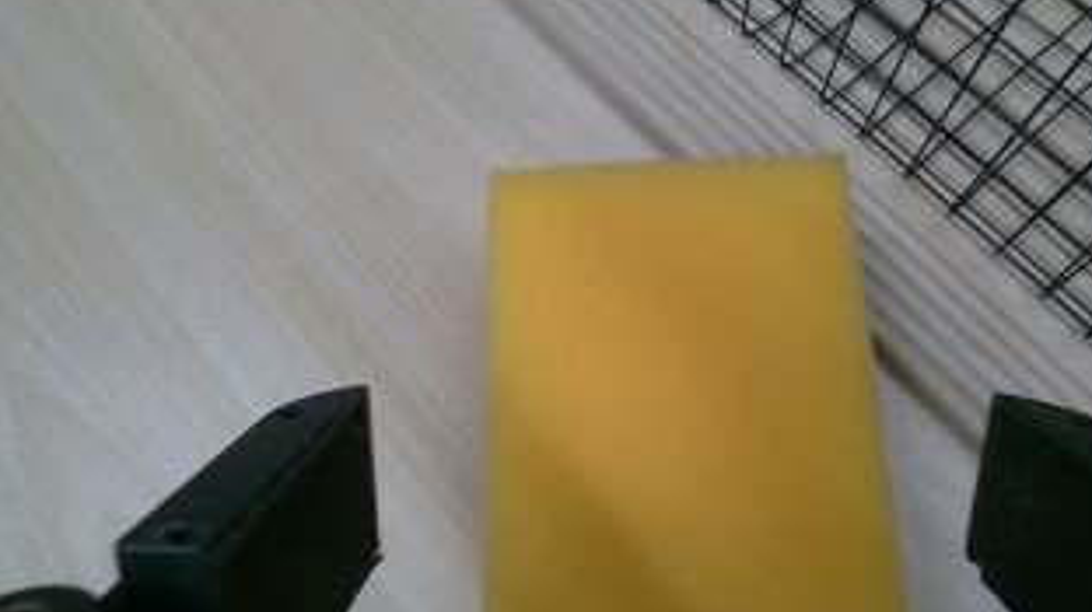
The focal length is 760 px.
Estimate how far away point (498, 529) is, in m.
0.127
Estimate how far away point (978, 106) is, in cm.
17.6
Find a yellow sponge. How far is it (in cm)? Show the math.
Position in the image: (701, 477)
Endpoints: (488, 476), (883, 462)
Span in pixels = √((883 − 488)² + (476 − 462)²) = 395 px
Real span ≈ 6.6 cm
Distance from the camera = focal length × real span / span in pixels = 760 × 6.6 / 395 = 12.7 cm
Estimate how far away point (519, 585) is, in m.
0.124
